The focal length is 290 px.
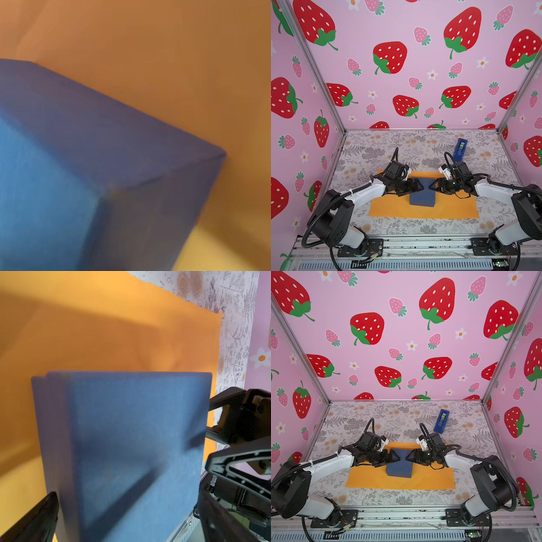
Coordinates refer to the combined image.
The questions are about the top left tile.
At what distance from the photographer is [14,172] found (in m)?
0.079

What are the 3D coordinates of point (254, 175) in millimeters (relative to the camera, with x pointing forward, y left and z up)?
(120, -39, -14)

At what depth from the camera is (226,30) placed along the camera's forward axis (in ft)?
0.398

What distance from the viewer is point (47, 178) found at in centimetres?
7.1

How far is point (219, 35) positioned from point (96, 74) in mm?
57

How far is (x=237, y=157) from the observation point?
0.122m

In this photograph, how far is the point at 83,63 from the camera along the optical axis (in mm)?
156

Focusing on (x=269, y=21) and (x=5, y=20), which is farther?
(x=5, y=20)

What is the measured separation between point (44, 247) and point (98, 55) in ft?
0.338

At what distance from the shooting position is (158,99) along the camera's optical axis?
0.136m

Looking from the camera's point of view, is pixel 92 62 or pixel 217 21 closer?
pixel 217 21

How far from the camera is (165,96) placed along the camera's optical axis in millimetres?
135

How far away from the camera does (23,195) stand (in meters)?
0.077

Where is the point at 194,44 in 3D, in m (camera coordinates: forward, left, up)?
(0.127, -0.020, 0.033)

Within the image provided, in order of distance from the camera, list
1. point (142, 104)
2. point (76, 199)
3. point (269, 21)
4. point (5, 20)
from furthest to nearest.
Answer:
point (5, 20) → point (142, 104) → point (269, 21) → point (76, 199)

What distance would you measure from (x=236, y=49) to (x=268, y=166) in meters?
0.040

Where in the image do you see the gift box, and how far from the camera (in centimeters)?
[11, 188], 8.0 centimeters
